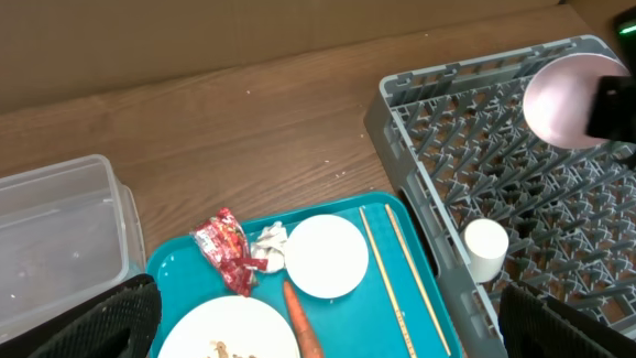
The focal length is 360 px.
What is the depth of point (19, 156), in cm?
58.7
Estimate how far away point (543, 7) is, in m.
0.90
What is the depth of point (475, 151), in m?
0.60
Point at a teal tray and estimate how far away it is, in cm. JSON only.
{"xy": [353, 321], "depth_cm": 52.0}
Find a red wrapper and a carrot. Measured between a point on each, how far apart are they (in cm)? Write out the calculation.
Red wrapper: at (218, 234), depth ≈ 53.1 cm
Carrot: at (309, 339), depth ≈ 48.4 cm
Offset in the image plane ≈ 19.4 cm
Depth offset = 53.1 - 48.4 = 4.7 cm
Distance = √(offset in the image plane² + depth offset²) = √(19.4² + 4.7²) = 20.0 cm
